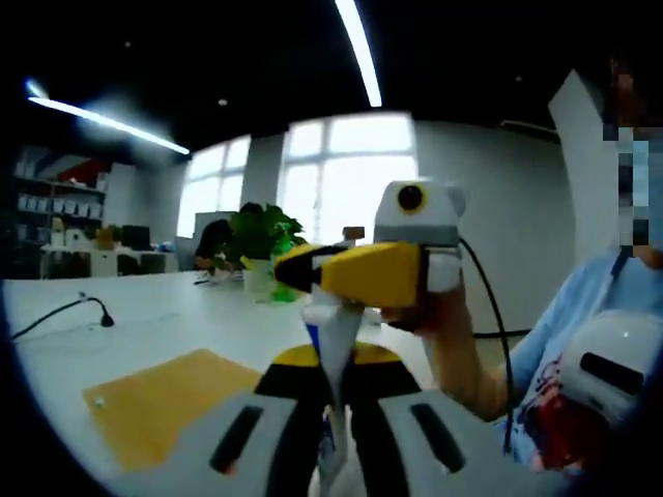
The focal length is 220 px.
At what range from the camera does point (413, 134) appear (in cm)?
224.5

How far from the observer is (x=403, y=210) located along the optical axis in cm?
17.4

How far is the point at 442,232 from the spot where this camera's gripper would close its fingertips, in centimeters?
11.0

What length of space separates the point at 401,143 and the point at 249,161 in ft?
7.114

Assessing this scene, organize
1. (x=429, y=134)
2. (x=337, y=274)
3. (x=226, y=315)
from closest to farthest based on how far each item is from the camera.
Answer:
(x=337, y=274) → (x=226, y=315) → (x=429, y=134)

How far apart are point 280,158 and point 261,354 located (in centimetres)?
284.6

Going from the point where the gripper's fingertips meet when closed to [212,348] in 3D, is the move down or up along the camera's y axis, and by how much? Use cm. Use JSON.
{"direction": "down", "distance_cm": 12.9}

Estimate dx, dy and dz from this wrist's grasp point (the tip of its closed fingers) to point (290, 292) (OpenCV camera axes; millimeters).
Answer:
(-152, 102, 569)

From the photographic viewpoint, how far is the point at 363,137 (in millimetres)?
2446

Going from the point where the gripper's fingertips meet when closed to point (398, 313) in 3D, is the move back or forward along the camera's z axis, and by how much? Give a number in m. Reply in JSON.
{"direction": "forward", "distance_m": 0.051}

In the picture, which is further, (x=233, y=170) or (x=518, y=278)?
(x=233, y=170)

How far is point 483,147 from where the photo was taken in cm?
198.2

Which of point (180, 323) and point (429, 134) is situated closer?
point (180, 323)

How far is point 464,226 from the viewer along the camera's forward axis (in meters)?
2.073

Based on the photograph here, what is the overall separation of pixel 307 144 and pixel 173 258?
2.456 m

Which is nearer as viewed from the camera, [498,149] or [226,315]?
[226,315]

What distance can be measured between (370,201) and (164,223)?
4.098 metres

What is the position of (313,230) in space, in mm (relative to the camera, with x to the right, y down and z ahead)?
(-290, -193, 2591)

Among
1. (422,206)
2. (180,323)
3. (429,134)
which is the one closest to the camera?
(422,206)

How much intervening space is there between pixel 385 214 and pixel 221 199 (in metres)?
3.503

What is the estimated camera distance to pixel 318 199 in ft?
8.476

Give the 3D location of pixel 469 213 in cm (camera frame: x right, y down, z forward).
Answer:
(146.1, -36.0, 205.3)

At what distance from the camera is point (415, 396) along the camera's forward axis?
6.1cm

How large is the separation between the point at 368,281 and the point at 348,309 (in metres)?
0.017

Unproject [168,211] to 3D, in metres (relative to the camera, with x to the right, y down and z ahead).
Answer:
(-3.463, -0.710, 3.397)

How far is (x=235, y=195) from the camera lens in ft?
9.685

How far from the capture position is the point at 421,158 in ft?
7.295
